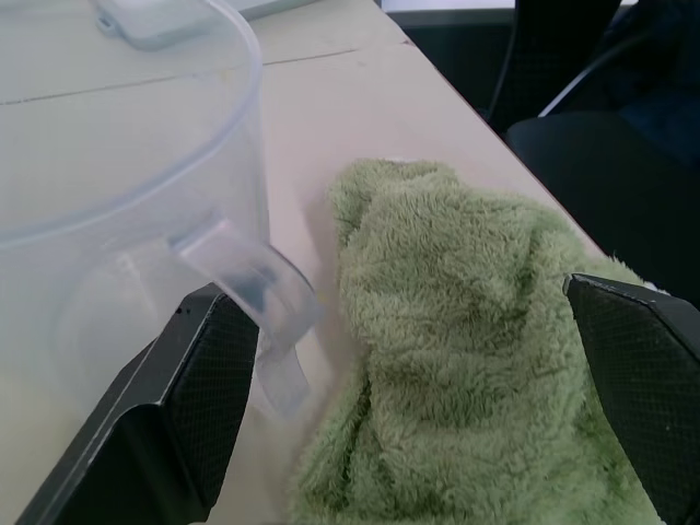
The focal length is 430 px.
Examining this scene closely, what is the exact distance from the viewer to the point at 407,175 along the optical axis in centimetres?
16.0

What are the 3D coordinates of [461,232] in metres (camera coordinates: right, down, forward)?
(0.032, -0.008, 0.120)

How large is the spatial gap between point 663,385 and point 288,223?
0.13 meters

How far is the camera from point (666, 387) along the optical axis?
0.07 meters

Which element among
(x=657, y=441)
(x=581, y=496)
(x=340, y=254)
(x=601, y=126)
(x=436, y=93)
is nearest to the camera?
(x=657, y=441)

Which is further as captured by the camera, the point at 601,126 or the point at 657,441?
the point at 601,126

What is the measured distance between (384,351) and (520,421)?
0.04m

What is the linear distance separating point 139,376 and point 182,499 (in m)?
0.02

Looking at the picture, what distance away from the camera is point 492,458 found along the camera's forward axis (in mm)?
95

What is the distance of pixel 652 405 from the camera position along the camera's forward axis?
0.230ft

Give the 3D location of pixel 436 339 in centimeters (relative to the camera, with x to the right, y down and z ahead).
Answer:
(2.4, 2.0, 11.2)

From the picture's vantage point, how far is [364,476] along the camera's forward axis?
4.01 inches

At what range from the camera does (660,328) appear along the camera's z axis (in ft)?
0.23

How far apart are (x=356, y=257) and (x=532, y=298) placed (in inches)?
2.07

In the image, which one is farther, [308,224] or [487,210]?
[308,224]

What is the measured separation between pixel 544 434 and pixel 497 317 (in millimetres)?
28

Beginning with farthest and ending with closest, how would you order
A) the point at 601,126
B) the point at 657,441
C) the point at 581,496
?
1. the point at 601,126
2. the point at 581,496
3. the point at 657,441

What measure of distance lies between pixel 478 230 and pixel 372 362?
0.05 m

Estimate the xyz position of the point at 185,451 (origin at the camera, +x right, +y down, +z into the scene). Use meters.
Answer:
(-0.023, 0.027, 0.062)

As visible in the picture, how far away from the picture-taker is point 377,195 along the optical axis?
140mm

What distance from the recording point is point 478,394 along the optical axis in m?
0.10

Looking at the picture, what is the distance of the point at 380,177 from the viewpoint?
0.536 feet
